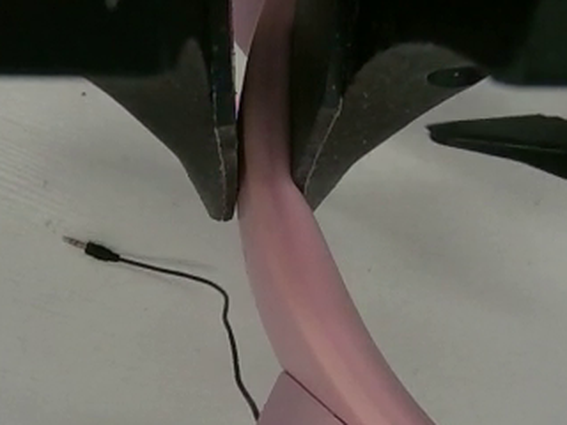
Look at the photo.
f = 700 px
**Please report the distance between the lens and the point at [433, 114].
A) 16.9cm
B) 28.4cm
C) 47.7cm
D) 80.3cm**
C

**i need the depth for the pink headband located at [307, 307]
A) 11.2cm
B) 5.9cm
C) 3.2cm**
A

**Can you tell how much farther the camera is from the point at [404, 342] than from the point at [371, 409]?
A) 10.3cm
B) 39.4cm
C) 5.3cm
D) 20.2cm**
B

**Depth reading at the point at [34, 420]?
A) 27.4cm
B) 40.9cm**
B

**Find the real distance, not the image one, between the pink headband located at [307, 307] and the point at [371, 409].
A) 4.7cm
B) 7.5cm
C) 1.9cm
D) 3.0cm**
C

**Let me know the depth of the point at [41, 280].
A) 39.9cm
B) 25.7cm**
A

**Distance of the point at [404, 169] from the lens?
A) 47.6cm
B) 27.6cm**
A

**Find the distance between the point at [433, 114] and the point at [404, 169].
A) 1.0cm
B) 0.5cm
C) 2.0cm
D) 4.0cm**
D

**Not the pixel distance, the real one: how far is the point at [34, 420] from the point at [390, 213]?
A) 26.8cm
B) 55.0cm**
A

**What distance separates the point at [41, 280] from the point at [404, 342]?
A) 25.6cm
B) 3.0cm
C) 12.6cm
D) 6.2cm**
A

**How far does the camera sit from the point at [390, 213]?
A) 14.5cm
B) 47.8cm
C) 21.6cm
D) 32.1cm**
B

